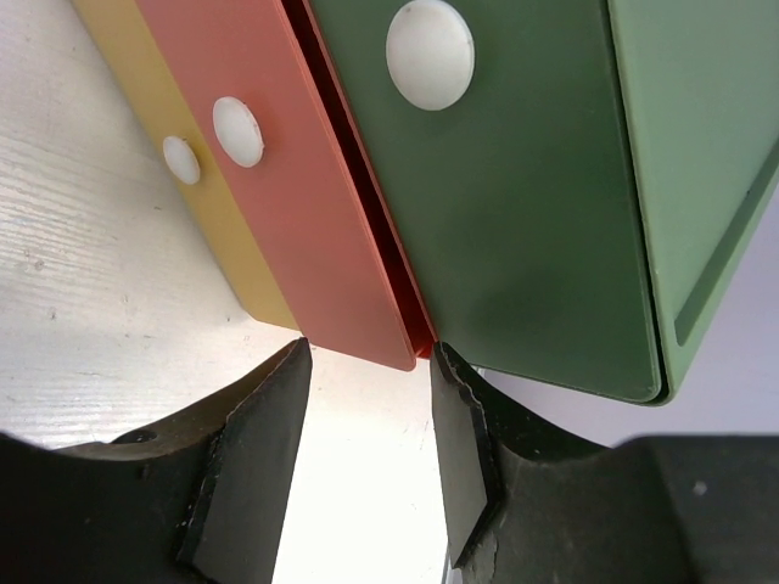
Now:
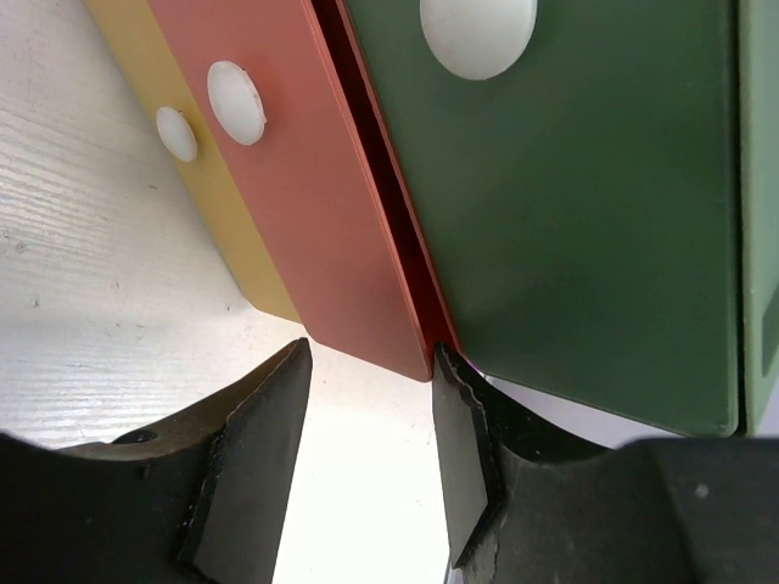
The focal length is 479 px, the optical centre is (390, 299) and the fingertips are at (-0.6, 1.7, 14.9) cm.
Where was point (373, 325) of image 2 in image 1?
[360, 322]
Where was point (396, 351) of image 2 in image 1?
[380, 345]
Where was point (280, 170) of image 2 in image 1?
[274, 188]
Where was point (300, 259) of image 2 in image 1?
[293, 267]
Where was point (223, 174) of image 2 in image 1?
[224, 193]
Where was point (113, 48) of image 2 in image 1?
[123, 84]
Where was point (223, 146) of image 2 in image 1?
[225, 169]
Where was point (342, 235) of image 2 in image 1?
[329, 242]
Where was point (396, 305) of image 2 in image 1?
[382, 305]
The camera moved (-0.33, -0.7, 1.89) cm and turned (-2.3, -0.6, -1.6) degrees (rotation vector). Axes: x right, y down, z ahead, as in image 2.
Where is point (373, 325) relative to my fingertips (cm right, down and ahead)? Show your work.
Same point in image 1: (360, 322)
Lens distortion: small
Without the rotation = (360, 322) rotated by (2.3, 0.6, 1.6) degrees = (365, 302)
Disparity in y = 302 - 325 = -23 px
Pixels from centre = 302 - 299 = 3 px
Depth = (focal length * move down - pixels from centre * move ahead) / disparity = (479 * (-0.7) - 3 * 1.89) / (-23) = (-335.3 - 5.67) / (-23) = -340.97 / (-23) = 14.8 cm
Right of the camera = (x - centre x) * depth / focal length = (373 - 390) * 14.8 / 479 = -0.5 cm
Down from the camera = (y - centre y) * depth / focal length = (325 - 299) * 14.8 / 479 = 0.8 cm
From the fingertips = (right, down, depth) - fingertips = (-0.5, 0.8, 14.8) - (-0.6, 1.7, 14.9) = (0.1, -0.9, -0.1) cm
Is that point where the fingertips would close? maybe
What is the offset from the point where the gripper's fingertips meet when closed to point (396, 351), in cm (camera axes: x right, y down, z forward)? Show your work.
Same point in image 1: (380, 345)
Lens distortion: small
Without the rotation = (380, 345) rotated by (2.3, 0.6, 1.6) degrees = (384, 325)
Disparity in y = 325 - 351 = -26 px
Pixels from centre = 325 - 299 = 26 px
Depth = (focal length * move down - pixels from centre * move ahead) / disparity = (479 * (-0.7) - 26 * 1.89) / (-26) = (-335.3 - 49.14) / (-26) = -384.44 / (-26) = 14.8 cm
Right of the camera = (x - centre x) * depth / focal length = (396 - 390) * 14.8 / 479 = 0.2 cm
Down from the camera = (y - centre y) * depth / focal length = (351 - 299) * 14.8 / 479 = 1.6 cm
From the fingertips = (right, down, depth) - fingertips = (0.2, 1.6, 14.8) - (-0.6, 1.7, 14.9) = (0.8, -0.1, -0.1) cm
Is that point where the fingertips would close? yes
